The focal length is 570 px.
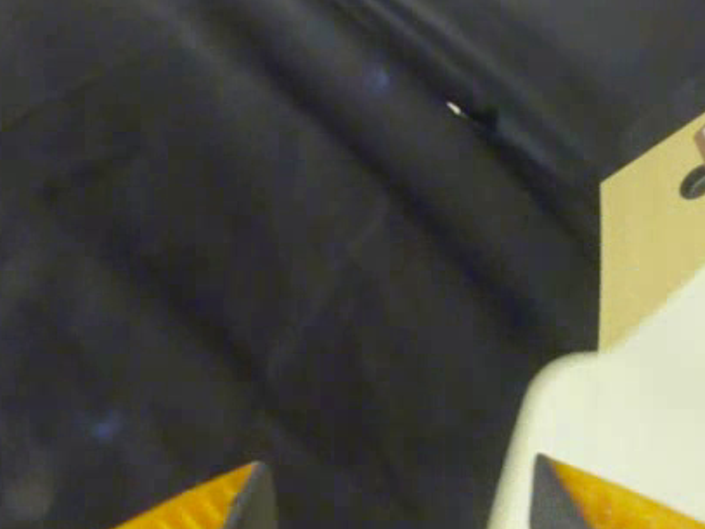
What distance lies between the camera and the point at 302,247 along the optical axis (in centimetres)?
64.0

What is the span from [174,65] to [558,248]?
637mm

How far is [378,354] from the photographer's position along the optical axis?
2.058 feet

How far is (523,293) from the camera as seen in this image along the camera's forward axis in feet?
2.708

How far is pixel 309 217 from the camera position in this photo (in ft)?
2.164

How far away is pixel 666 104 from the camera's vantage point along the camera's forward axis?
0.770 meters

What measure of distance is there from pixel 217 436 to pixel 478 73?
2.351 ft

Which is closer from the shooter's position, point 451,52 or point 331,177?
point 331,177

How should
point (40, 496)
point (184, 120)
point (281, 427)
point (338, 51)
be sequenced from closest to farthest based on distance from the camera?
point (40, 496), point (281, 427), point (184, 120), point (338, 51)

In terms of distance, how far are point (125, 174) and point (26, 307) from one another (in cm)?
19.7

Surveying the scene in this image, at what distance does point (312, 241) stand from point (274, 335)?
0.136 m

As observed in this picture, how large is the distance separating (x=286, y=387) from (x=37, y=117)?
43.9 centimetres

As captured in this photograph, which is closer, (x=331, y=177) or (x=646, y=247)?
(x=646, y=247)

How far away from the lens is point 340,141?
731mm

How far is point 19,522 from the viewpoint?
39.1 centimetres

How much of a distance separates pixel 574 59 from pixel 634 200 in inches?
11.35

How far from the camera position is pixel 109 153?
0.578 metres

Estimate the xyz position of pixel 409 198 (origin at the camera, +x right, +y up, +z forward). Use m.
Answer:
(0.078, 0.104, 0.777)

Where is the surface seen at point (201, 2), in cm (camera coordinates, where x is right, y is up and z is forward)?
(-21.9, 41.6, 70.0)

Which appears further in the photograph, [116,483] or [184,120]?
[184,120]

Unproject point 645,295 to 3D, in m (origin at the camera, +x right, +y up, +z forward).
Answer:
(0.298, -0.038, 0.525)

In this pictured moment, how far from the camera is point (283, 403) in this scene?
0.552m

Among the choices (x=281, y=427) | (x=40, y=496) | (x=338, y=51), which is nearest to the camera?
(x=40, y=496)
